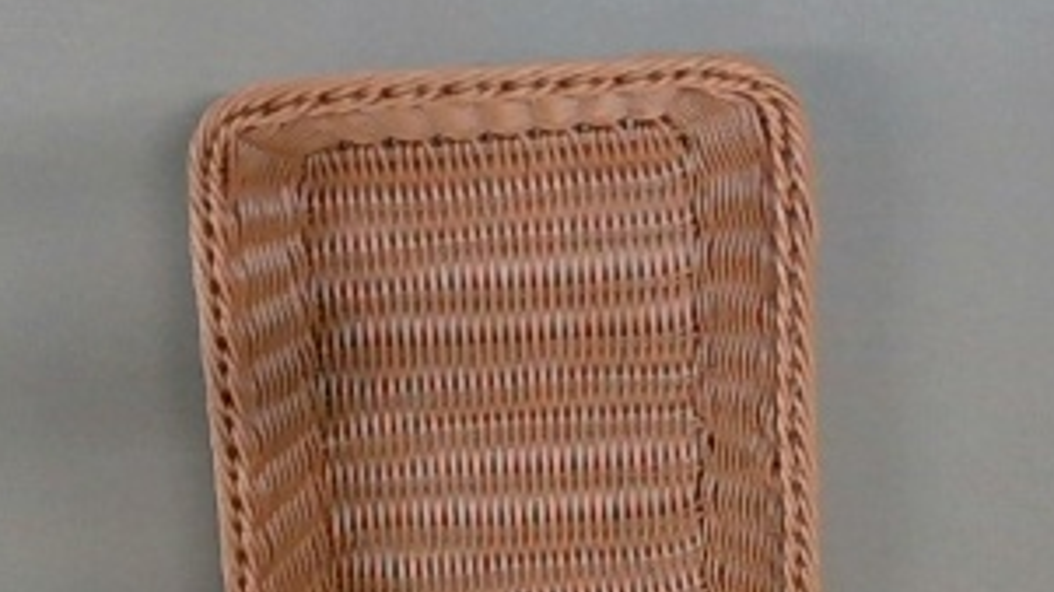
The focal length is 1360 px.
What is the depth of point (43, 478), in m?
0.611
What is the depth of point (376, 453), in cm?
60.4
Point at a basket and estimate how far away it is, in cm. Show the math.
Location: (505, 296)
Edge pixels: (217, 482), (811, 447)
Size in the image = sqrt((811 - 217)^2 + (482 - 447)^2) = 595 px
Physical size ≈ 24.1 cm
Distance = focal length * physical size / size in the image = 1360 * 24.1 / 595 = 55.1 cm
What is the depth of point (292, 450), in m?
0.582
